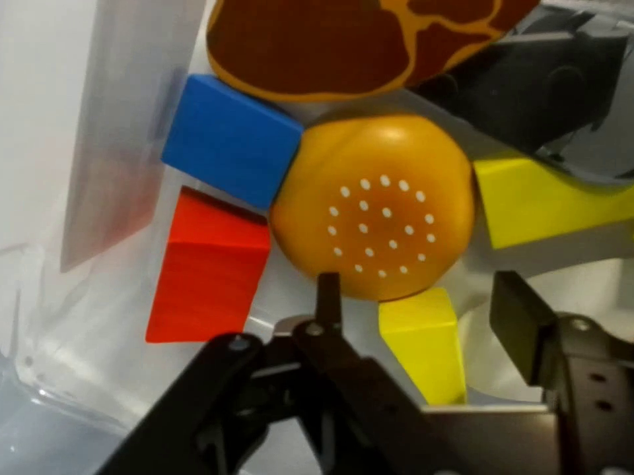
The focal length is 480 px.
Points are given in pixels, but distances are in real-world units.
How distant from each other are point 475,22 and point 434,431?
0.105 meters

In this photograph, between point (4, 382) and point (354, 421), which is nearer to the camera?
point (354, 421)

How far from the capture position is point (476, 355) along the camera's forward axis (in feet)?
0.653

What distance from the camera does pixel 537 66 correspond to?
0.433 ft

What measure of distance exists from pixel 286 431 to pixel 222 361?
15.6 cm

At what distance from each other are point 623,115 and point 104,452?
286mm

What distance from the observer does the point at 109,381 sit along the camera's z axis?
0.261 meters

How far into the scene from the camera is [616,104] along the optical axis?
13.0cm

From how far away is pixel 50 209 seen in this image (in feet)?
0.724

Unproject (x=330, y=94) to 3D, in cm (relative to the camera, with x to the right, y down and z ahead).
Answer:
(0.4, -4.3, 14.5)

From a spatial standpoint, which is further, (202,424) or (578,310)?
(578,310)

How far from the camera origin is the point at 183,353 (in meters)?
0.240

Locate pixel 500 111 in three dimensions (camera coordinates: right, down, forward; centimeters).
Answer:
(5.3, -3.7, 13.9)

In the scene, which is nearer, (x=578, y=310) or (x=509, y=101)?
(x=509, y=101)

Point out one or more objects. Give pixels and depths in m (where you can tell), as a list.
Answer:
- orange toy bun (378, 198): 0.153 m
- yellow block (428, 349): 0.163 m
- red block (206, 278): 0.166 m
- clear tub (125, 131)

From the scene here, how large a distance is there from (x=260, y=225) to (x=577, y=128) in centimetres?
10.5

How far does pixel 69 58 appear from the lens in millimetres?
188

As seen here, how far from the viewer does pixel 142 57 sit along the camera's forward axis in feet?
0.430
